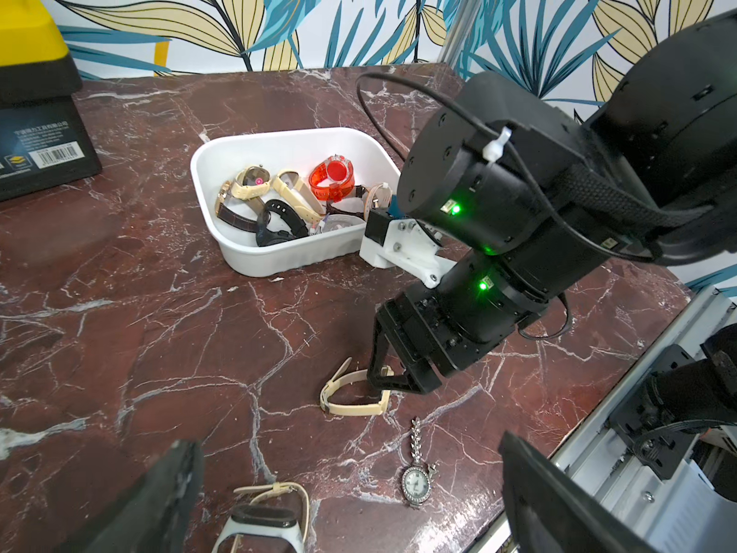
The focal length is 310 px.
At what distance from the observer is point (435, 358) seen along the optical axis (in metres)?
0.217

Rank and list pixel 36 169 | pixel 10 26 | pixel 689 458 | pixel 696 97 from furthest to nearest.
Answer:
pixel 689 458, pixel 36 169, pixel 10 26, pixel 696 97

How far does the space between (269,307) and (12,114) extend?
286 millimetres

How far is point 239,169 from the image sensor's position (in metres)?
0.385

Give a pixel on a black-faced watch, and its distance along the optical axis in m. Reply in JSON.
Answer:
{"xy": [262, 519], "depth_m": 0.212}

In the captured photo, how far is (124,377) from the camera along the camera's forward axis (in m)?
0.262

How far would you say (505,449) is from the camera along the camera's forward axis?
0.313 feet

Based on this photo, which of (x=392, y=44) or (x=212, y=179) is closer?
(x=212, y=179)

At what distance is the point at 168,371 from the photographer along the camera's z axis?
27.4 centimetres

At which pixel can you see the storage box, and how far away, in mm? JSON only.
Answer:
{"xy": [283, 259], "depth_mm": 321}

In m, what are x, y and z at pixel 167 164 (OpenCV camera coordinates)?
(-0.267, -0.139, 0.395)

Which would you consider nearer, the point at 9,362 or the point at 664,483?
the point at 9,362

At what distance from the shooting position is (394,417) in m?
0.313

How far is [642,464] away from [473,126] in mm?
428

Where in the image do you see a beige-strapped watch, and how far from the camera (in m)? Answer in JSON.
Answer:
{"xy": [352, 399], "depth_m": 0.309}

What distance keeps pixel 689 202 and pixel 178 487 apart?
8.00 inches

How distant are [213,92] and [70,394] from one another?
0.456 meters

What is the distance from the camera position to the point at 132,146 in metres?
0.394

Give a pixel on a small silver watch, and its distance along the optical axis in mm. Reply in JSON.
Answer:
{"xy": [414, 482], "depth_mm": 281}

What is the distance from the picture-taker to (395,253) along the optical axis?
26.1 cm

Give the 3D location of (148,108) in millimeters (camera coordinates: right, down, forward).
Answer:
(-327, -232, 437)
